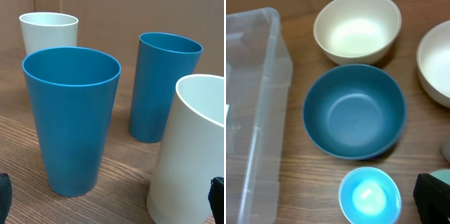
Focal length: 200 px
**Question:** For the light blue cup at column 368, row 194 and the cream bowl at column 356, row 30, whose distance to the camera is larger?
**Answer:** the cream bowl

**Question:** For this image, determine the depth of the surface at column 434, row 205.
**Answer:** 8.4 cm

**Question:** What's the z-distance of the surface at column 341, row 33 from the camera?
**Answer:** 47.2 cm

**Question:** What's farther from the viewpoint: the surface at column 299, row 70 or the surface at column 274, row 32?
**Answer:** the surface at column 299, row 70

